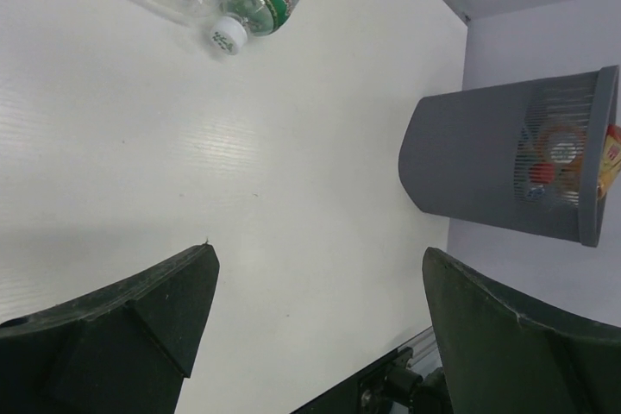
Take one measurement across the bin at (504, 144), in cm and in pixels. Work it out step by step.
Actual size ~ 29.9 cm
Edges: (406, 133), (601, 156)
Size in pixels = sqrt((601 - 406)**2 + (156 - 133)**2) = 196 px
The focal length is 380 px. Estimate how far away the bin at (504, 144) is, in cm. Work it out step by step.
Distance from the camera = focal length * actual size / size in pixels = 380 * 29.9 / 196 = 58.0 cm
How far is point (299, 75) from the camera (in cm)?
46.1
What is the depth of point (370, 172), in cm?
60.4
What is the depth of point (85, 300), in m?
0.089
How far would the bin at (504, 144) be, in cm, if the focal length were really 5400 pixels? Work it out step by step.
Distance from the camera = focal length * actual size / size in pixels = 5400 * 29.9 / 196 = 823.8 cm
